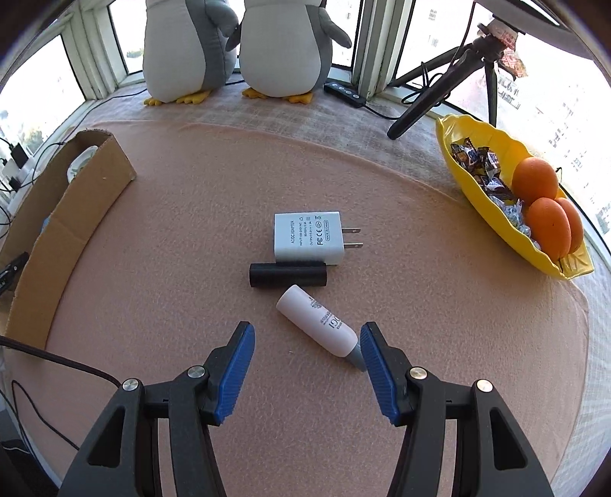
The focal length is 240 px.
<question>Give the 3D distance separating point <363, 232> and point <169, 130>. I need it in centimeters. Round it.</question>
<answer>28 cm.</answer>
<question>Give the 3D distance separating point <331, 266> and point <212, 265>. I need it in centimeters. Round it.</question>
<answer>9 cm.</answer>
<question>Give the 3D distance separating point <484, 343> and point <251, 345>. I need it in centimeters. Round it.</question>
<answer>18 cm.</answer>
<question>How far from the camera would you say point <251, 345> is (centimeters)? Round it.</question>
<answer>11 cm.</answer>
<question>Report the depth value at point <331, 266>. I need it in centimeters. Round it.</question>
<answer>17 cm.</answer>
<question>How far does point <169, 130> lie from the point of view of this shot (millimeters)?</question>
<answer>240 mm.</answer>
